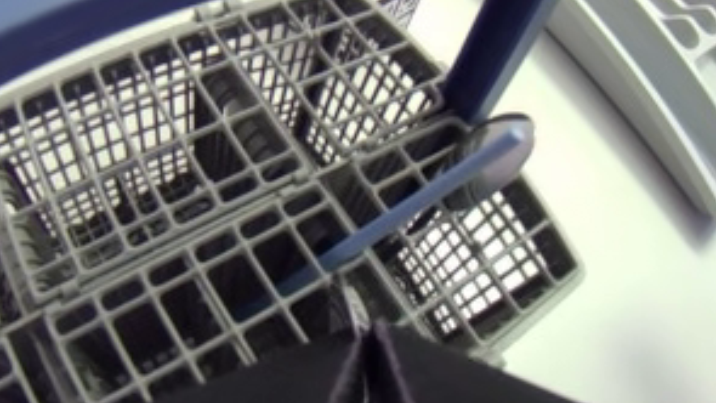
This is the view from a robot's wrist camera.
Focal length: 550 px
What distance separates the blue handle near 100,18 from the camera? I need it in meters. Return JSON.
Answer: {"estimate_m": 0.058}
Is it point 634,328 or point 336,205 that's closer to the camera? Return JSON.
Answer: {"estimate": "point 336,205"}
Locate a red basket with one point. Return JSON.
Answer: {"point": null}
If you measured from the camera, would point 418,127 or point 617,260 be closer? Return JSON.
Answer: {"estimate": "point 418,127"}
